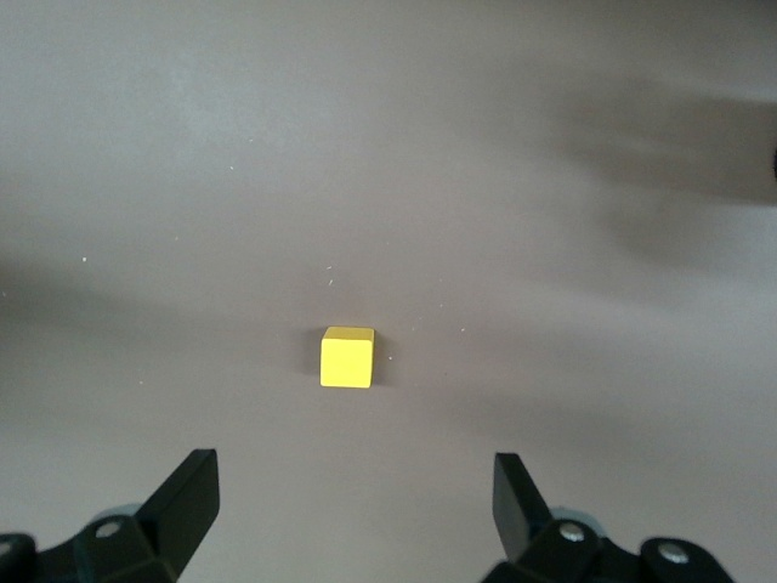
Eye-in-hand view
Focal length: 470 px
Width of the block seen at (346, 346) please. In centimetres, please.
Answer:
Around 5.0 centimetres, I'd say.
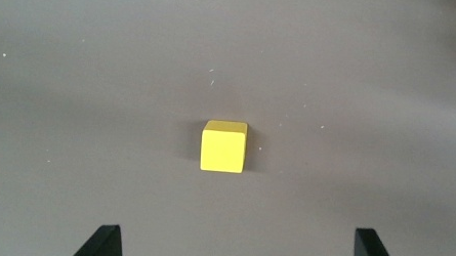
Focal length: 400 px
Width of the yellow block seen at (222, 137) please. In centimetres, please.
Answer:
Around 5.1 centimetres, I'd say.
